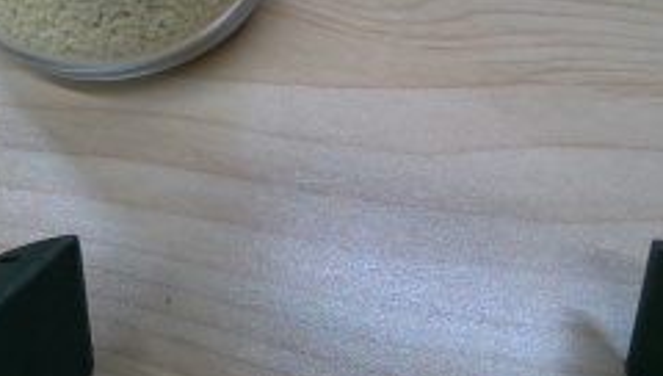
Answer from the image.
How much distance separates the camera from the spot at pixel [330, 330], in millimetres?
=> 84mm.
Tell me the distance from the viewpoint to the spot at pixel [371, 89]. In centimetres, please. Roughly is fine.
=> 11cm.
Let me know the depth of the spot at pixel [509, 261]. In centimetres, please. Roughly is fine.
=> 9cm.
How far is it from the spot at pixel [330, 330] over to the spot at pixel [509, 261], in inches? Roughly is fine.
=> 1in.
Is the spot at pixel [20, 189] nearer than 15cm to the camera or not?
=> Yep.
